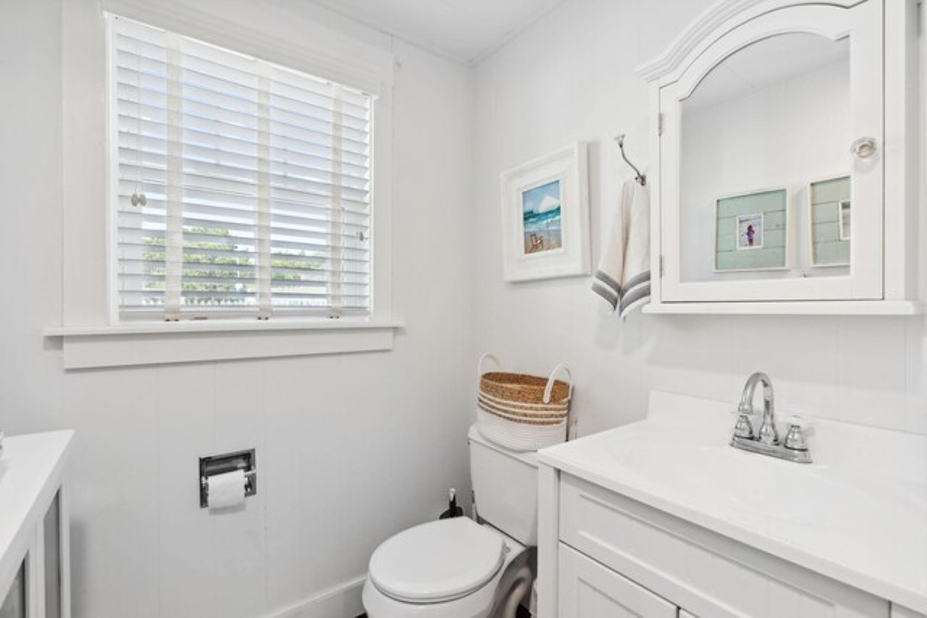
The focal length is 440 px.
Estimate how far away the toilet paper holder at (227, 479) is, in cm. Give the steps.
Edge pixels: (227, 453), (227, 509)
Physical size ≈ 18.6 cm
Size in the image = 509 - 453 = 56 px
Depth = focal length · physical size / size in the image = 440 · 18.6 / 56 = 146.1 cm
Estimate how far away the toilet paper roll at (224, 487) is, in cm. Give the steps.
Edge pixels: (206, 481), (247, 481)
Physical size ≈ 12.8 cm
Size in the image = 247 - 206 = 41 px
Depth = focal length · physical size / size in the image = 440 · 12.8 / 41 = 137.4 cm
